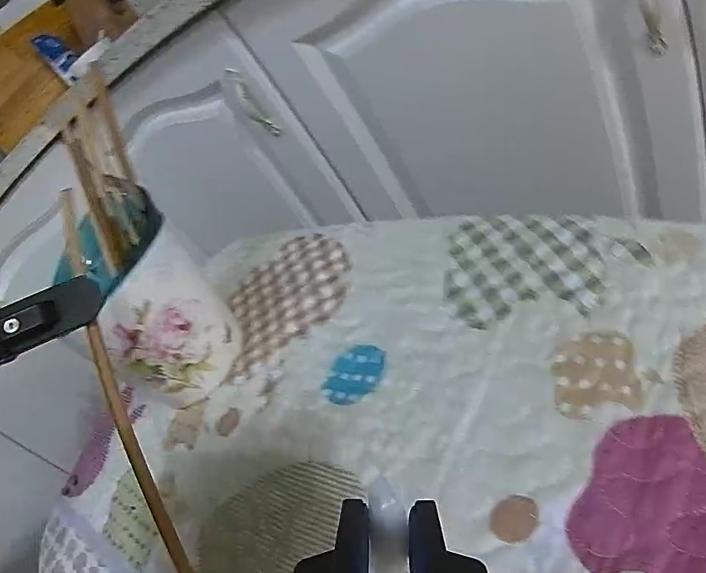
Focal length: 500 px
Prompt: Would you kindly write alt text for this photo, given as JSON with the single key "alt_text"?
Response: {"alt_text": "A gripper's view of a patchwork quilted cloth, with a flower-decorated container of thin wooden sticks beside kitchen-style cupboards."}

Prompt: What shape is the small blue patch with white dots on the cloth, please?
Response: Roughly oval.

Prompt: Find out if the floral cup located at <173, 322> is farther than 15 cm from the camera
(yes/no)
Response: yes

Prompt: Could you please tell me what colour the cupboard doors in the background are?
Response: The cupboard doors are a pale greyish white.

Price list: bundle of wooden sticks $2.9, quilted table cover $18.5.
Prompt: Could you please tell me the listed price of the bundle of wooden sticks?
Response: $2.9

